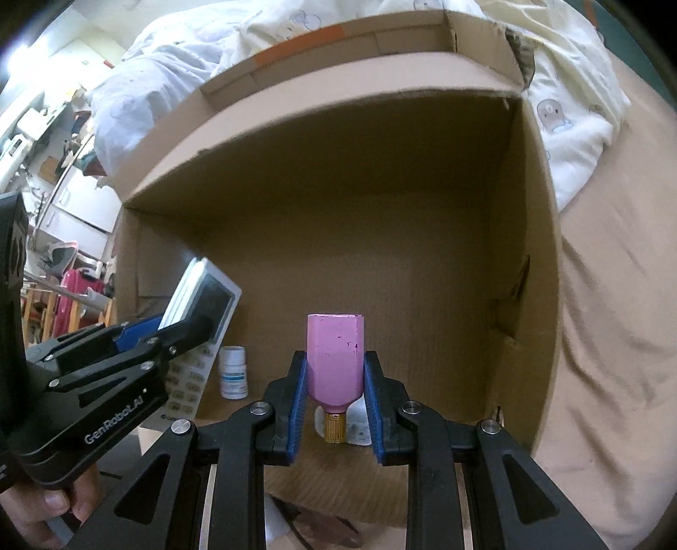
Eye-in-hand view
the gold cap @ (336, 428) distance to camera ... 0.107 m
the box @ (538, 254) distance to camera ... 0.075 m
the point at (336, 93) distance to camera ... 0.095 m
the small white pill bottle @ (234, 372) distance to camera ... 0.210 m
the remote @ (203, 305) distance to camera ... 0.151 m
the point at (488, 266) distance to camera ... 0.153 m
